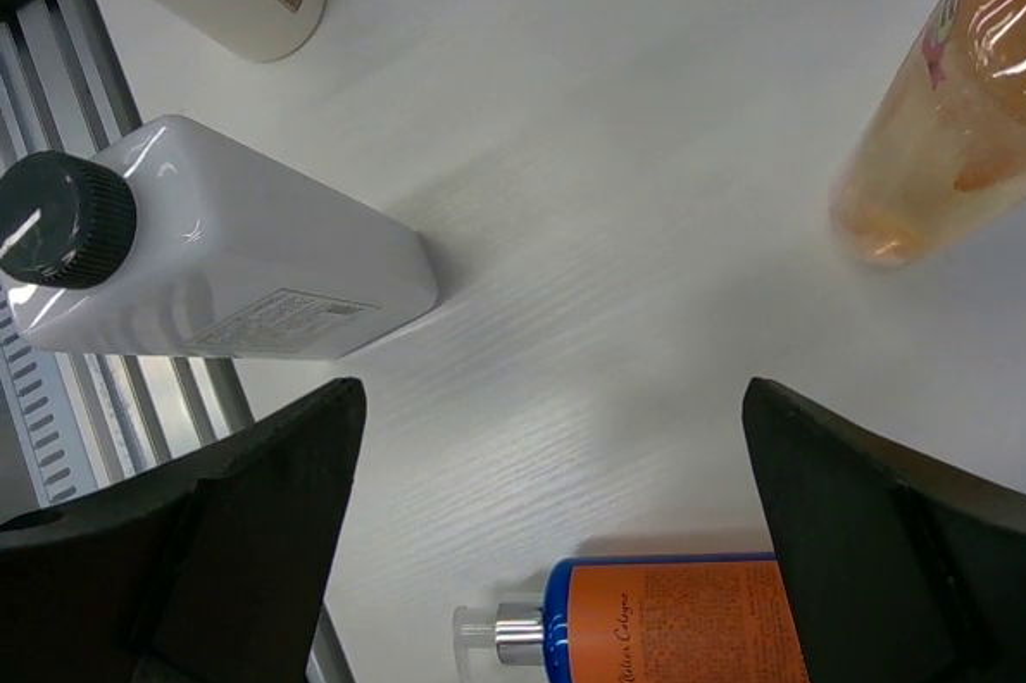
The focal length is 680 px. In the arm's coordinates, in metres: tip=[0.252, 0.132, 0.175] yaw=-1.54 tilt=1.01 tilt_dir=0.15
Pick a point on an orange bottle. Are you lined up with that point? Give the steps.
Orange bottle: at (690, 637)
Going straight down, the gripper lands at: (626, 394)
Error right in the image ≈ 0.027 m
Error up in the image ≈ -0.089 m
Image right, in the arm's axes = (cos(yaw), sin(yaw)) = (cos(-1.54), sin(-1.54)) = (0.031, -1.000)
Image up, in the arm's axes = (-sin(yaw), cos(yaw)) = (1.000, 0.031)
Move = error right × image right + error up × image up = 0.027 × (0.031, -1.000) + (-0.089) × (1.000, 0.031) = (-0.088, -0.030) m
New position = tip + move = (0.252, 0.132) + (-0.088, -0.030) = (0.164, 0.102) m
Distance to move = √((-0.088)² + (-0.030)²) = 0.093 m
Lined up (within 0.02 m)? 0.093 ≥ 0.02, so no
